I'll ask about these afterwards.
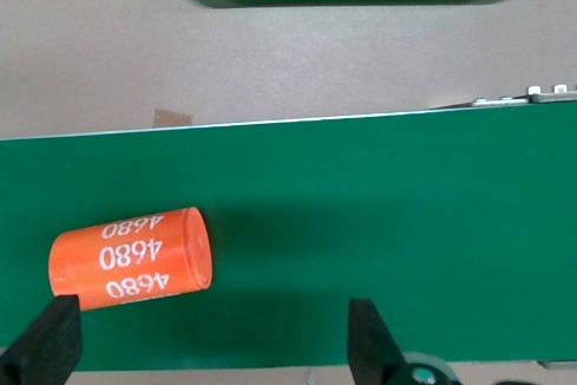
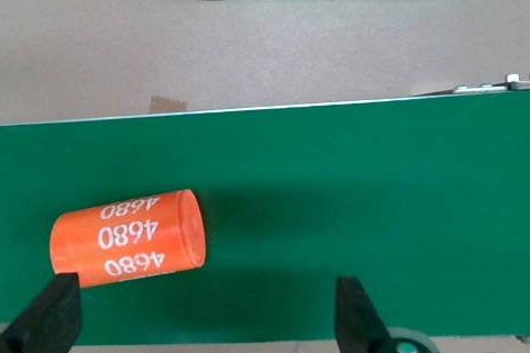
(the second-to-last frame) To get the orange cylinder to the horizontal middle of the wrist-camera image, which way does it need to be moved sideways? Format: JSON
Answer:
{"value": "right"}
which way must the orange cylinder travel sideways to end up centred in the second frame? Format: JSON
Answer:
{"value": "right"}
